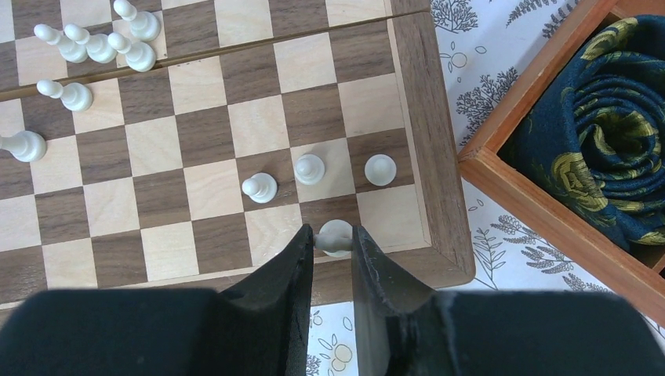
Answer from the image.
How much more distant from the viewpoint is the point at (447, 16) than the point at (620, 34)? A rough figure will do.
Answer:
7 cm
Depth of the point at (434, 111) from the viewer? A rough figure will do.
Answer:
18 cm
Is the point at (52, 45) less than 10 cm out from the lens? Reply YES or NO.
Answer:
NO
